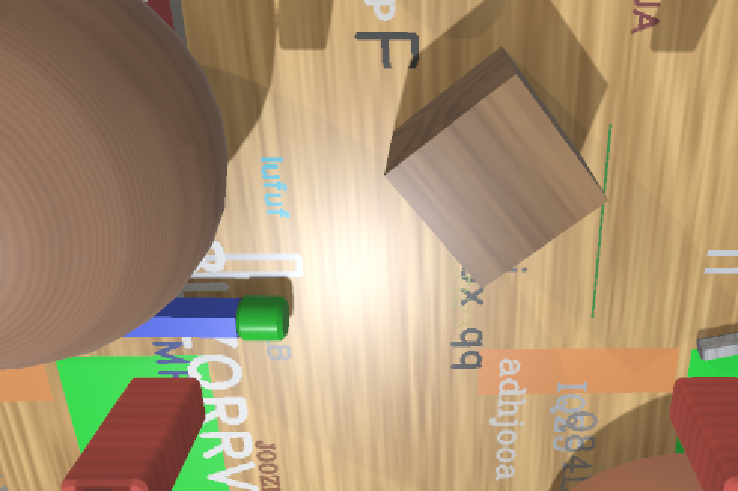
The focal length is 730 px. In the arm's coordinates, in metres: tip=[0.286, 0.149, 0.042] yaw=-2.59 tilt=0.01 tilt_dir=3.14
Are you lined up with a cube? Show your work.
Cube: at (491, 170)
Going straight down, the gripper lands at: (437, 205)
Offset right in the picture ~ 0.009 m
Offset up in the picture ~ 0.018 m
Picture right, in the arm's axes = (cos(yaw), sin(yaw)) = (cos(-2.59), sin(-2.59)) = (-0.852, -0.524)
Picture up, in the arm's axes = (-sin(yaw), cos(yaw)) = (0.524, -0.852)
Move = offset right * picture right + offset up * picture up = 0.009 * (-0.852, -0.524) + 0.018 * (0.524, -0.852) = (0.002, -0.020) m
New position = tip + move = (0.286, 0.149) + (0.002, -0.020) = (0.288, 0.129) m
Length of the move = sqrt(0.002**2 + (-0.020)**2) = 0.02010 m
Lined up (within 0.02 m)? 0.02010 >= 0.02, so no
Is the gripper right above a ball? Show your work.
Ball: at (51, 157)
Going straight down, the gripper lands at: (437, 205)
Offset right in the picture ~ -0.049 m
Offset up in the picture ~ 0.029 m
Picture right, in the arm's axes = (cos(yaw), sin(yaw)) = (cos(-2.59), sin(-2.59)) = (-0.852, -0.524)
Picture up, in the arm's axes = (-sin(yaw), cos(yaw)) = (0.524, -0.852)
Move = offset right * picture right + offset up * picture up = -0.049 * (-0.852, -0.524) + 0.029 * (0.524, -0.852) = (0.057, 0.001) m
New position = tip + move = (0.286, 0.149) + (0.057, 0.001) = (0.343, 0.150) m
Length of the move = sqrt(0.057**2 + 0.001**2) = 0.057 m
Lined up (within 0.02 m)? 0.057 >= 0.02, so no
